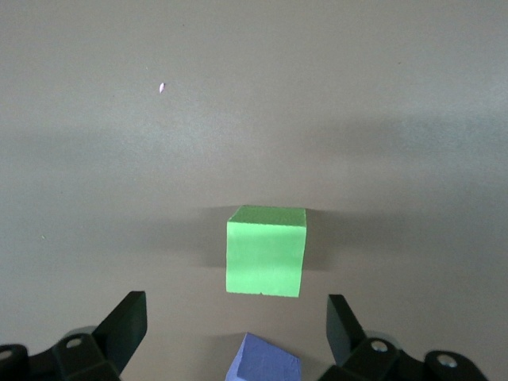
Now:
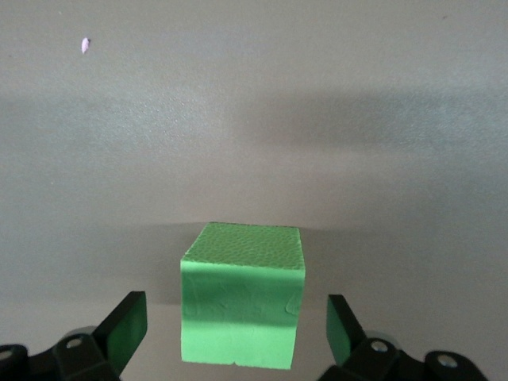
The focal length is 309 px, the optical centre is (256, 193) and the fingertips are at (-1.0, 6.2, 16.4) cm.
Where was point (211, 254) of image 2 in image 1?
[246, 219]
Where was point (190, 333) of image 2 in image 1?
[231, 272]
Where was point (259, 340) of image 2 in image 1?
[277, 276]
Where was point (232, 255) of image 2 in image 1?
[260, 220]
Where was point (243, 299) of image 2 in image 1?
[266, 247]
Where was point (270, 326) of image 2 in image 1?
[284, 267]
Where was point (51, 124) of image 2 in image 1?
[136, 139]
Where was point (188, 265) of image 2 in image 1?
[231, 224]
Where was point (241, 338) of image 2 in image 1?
[265, 275]
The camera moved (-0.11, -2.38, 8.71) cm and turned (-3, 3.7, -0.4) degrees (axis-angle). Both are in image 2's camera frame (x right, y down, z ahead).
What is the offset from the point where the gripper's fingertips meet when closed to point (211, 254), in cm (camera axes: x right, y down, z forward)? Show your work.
Match in image 1: (246, 219)
Lens distortion: small
Without the rotation = (246, 219) rotated by (3, -3.7, 0.4) degrees = (226, 203)
Disparity in y = 203 - 254 = -51 px
Pixels from centre = 203 - 193 = 10 px
Depth = (focal length * move down - pixels from centre * move ahead) / disparity = (309 * (-2.38) - 10 * 8.71) / (-51) = (-735.42 - 87.1) / (-51) = -822.52 / (-51) = 16.1 cm
Right of the camera = (x - centre x) * depth / focal length = (211 - 256) * 16.1 / 309 = -2.3 cm
Down from the camera = (y - centre y) * depth / focal length = (254 - 193) * 16.1 / 309 = 3.2 cm
From the fingertips = (right, down, depth) - fingertips = (-2.3, 3.2, 16.1) - (-1.0, 6.2, 16.4) = (-1.3, -3.0, -0.3) cm
Between the fingers? no
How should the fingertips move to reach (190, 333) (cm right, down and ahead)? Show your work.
Match in image 1: (231, 272)
Lens distortion: small
Without the rotation = (231, 272) rotated by (3, -3.7, 0.4) degrees = (211, 255)
Disparity in y = 255 - 333 = -78 px
Pixels from centre = 255 - 193 = 62 px
Depth = (focal length * move down - pixels from centre * move ahead) / disparity = (309 * (-2.38) - 62 * 8.71) / (-78) = (-735.42 - 540.02) / (-78) = -1275.44 / (-78) = 16.4 cm
Right of the camera = (x - centre x) * depth / focal length = (190 - 256) * 16.4 / 309 = -3.5 cm
Down from the camera = (y - centre y) * depth / focal length = (333 - 193) * 16.4 / 309 = 7.4 cm
From the fingertips = (right, down, depth) - fingertips = (-3.5, 7.4, 16.4) - (-1.0, 6.2, 16.4) = (-2.5, 1.2, 0.0) cm
Between the fingers? maybe
